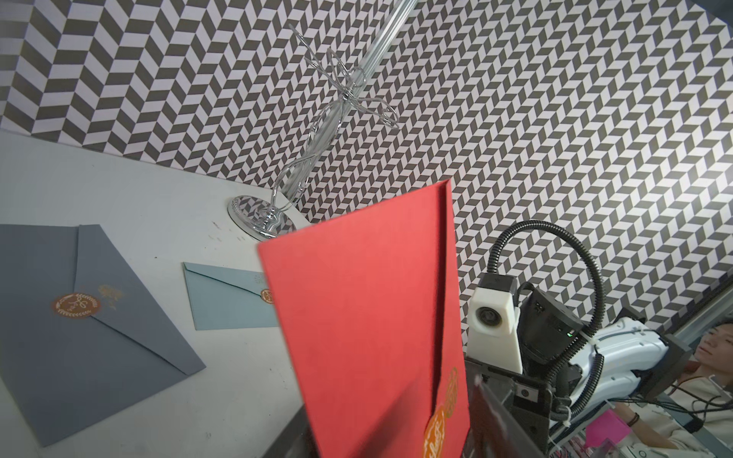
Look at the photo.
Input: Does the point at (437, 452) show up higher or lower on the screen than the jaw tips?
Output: Lower.
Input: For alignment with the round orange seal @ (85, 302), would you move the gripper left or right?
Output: Left.
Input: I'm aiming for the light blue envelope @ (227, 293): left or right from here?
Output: Left.
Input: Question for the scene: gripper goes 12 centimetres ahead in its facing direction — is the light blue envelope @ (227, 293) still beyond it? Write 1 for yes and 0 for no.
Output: 1
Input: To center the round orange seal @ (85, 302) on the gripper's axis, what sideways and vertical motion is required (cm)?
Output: Left by 30.4 centimetres / down by 7.4 centimetres.
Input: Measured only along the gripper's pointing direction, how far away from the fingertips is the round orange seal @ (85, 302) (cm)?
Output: 14.3 centimetres.
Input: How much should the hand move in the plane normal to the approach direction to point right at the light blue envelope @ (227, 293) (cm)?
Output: Left by 23.8 centimetres / down by 14.1 centimetres.
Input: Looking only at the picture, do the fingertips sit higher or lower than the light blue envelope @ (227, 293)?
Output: Lower.
